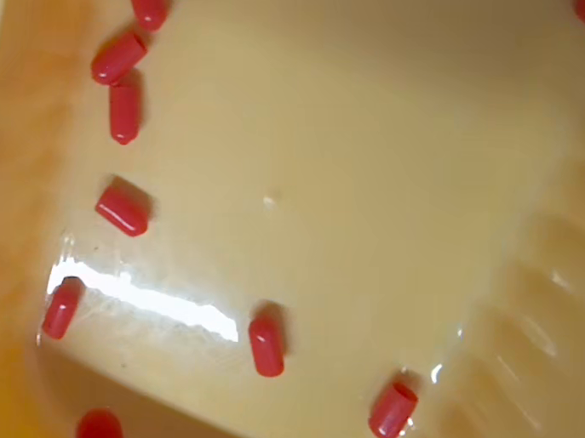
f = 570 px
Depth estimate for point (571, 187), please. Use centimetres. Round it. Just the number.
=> 20
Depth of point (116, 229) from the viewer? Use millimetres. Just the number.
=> 193
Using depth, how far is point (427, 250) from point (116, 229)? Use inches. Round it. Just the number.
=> 4
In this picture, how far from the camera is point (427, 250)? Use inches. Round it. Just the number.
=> 8
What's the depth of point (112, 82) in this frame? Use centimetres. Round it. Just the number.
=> 17
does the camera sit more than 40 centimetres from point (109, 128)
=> No
